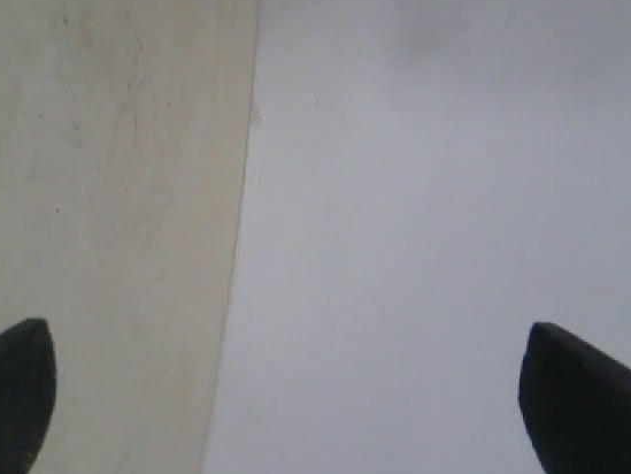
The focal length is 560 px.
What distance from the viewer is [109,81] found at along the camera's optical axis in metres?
0.367

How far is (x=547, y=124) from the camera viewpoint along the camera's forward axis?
0.418 meters

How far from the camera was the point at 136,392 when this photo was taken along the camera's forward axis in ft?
1.429

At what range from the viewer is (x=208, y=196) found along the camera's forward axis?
1.590 ft

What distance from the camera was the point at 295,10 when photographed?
50.9 cm

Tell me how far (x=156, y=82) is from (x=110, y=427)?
252 mm

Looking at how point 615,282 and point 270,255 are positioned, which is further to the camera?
point 270,255

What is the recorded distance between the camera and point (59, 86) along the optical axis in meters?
0.332

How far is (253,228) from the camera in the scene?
1.729ft

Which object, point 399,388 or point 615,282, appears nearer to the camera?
point 615,282

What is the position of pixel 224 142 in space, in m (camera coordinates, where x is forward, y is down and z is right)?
(0.496, -0.084, -0.080)

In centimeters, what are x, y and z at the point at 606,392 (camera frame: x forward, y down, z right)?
(8.9, 2.3, 4.4)

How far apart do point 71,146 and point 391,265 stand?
10.18 inches

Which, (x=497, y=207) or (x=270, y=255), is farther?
(x=270, y=255)

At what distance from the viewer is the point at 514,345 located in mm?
434

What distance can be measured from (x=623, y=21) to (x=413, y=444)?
0.347 metres

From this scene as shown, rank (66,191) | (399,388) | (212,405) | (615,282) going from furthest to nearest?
(212,405)
(399,388)
(615,282)
(66,191)

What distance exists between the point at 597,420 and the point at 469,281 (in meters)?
0.362

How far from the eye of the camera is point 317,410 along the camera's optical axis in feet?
1.598

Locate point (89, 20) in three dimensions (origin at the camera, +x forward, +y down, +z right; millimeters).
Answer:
(346, -135, -141)

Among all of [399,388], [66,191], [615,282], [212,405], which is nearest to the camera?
[66,191]

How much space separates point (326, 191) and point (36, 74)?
9.84 inches

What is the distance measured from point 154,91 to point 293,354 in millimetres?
249
